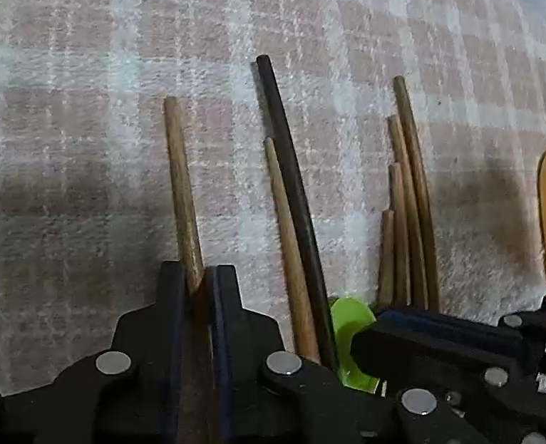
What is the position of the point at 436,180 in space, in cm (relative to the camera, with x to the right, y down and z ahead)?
(6.6, -1.5, 16.7)

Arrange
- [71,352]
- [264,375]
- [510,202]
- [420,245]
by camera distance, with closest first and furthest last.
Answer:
[264,375] < [71,352] < [420,245] < [510,202]

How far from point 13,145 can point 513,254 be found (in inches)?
8.31

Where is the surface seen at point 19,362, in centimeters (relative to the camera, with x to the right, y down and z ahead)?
(-6.4, 3.9, 9.8)

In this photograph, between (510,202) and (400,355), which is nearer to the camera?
(400,355)

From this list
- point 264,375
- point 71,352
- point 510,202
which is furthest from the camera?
point 510,202

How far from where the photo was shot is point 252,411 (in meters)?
0.07

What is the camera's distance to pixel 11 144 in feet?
0.33

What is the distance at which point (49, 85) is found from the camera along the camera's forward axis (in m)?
0.10

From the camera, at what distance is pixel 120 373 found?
0.07 m

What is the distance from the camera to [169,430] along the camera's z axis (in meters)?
0.07

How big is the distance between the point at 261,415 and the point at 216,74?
0.10 meters

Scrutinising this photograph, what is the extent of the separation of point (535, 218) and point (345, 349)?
0.14 m

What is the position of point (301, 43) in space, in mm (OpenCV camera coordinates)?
(12, -61, 144)

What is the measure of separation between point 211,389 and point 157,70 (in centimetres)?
9.6

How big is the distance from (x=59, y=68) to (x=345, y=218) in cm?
10.1

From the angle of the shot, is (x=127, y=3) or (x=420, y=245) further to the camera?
(x=420, y=245)

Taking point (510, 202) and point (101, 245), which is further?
point (510, 202)

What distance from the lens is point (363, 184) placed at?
0.15 m

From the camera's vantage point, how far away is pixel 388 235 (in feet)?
0.50

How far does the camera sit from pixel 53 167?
105 mm

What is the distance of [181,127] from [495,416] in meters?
0.12

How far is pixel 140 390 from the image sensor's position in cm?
7.5
